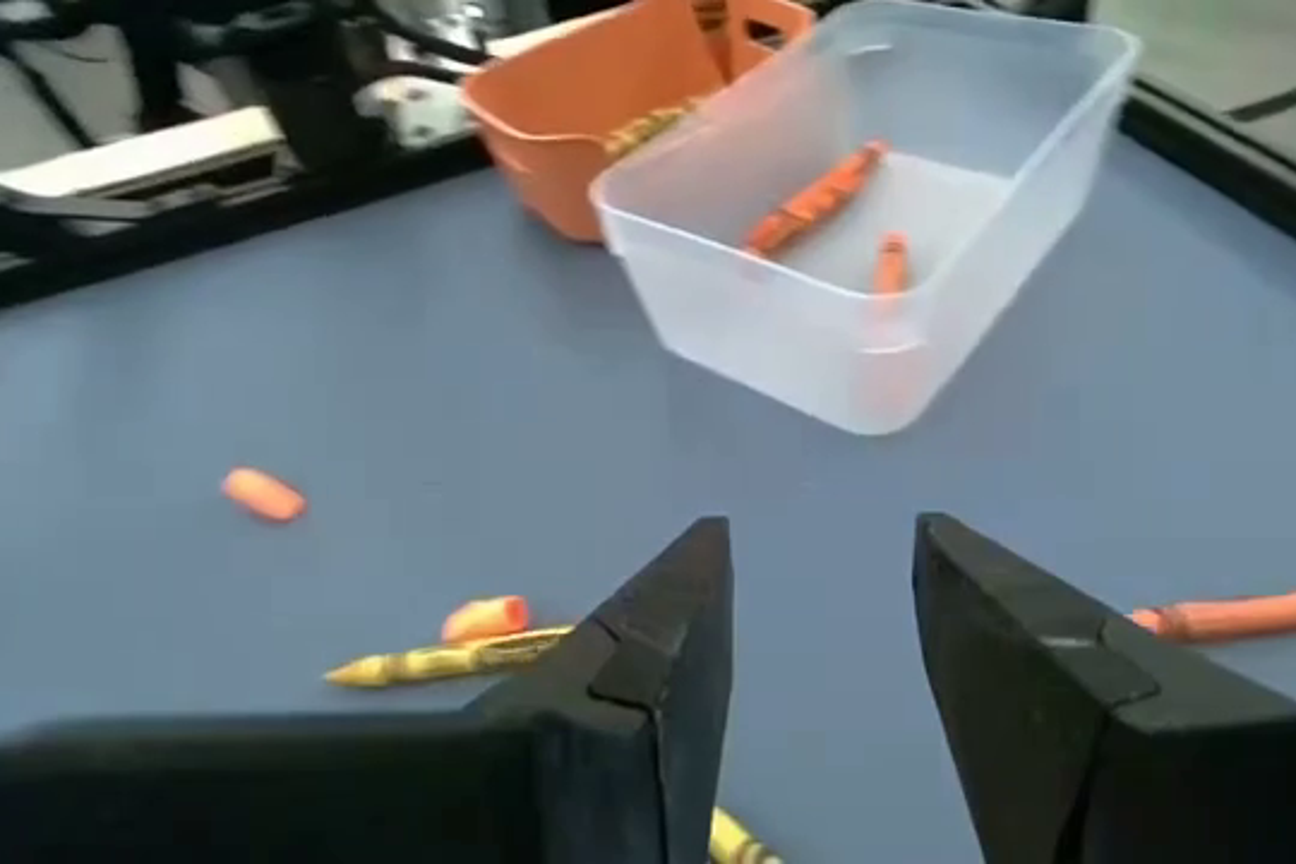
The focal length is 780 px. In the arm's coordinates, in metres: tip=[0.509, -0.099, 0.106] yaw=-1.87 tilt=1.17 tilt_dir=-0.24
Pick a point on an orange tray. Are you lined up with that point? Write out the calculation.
Orange tray: at (610, 99)
Spot straight below the gripper: (852, 829)
Error right in the image ≈ -0.092 m
Error up in the image ≈ 0.352 m
Image right, in the arm's axes = (cos(yaw), sin(yaw)) = (cos(-1.87), sin(-1.87)) = (-0.295, -0.956)
Image up, in the arm's axes = (-sin(yaw), cos(yaw)) = (0.956, -0.295)
Move = error right · image right + error up · image up = -0.092 · (-0.295, -0.956) + 0.352 · (0.956, -0.295) = (0.364, -0.016) m
Goal = tip + move = (0.509, -0.099) + (0.364, -0.016) = (0.873, -0.115) m
Length of the move = √(0.364² + (-0.016)²) = 0.364 m
Lined up (within 0.02 m)? 0.364 ≥ 0.02, so no
